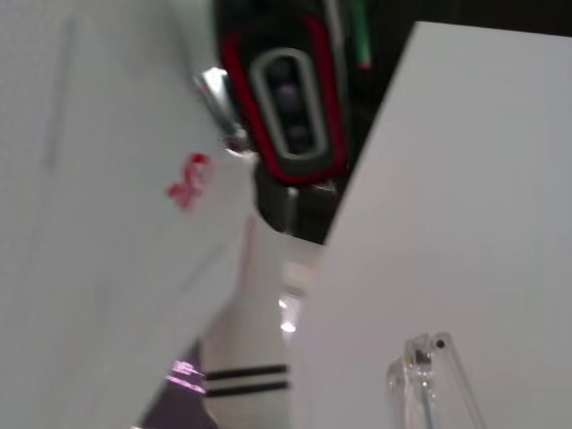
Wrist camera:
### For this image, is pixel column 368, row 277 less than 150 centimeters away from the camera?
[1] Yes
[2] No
1

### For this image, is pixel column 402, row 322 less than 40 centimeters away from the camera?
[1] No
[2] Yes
1

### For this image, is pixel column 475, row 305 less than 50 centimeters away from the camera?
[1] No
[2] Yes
1

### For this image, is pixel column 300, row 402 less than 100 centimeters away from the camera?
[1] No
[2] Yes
2

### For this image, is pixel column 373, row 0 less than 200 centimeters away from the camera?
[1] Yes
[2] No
2

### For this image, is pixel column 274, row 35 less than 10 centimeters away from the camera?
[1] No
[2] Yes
1

